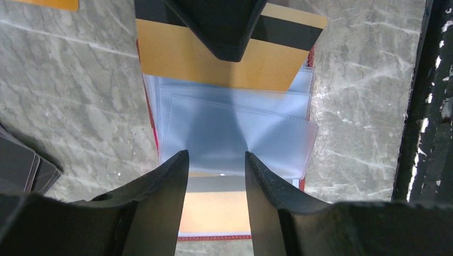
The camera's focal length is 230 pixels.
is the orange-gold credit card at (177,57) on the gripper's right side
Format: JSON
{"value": false}
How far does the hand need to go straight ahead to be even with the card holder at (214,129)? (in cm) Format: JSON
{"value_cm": 1.5}
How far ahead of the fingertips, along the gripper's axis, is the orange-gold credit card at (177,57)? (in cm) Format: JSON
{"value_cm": 2.4}
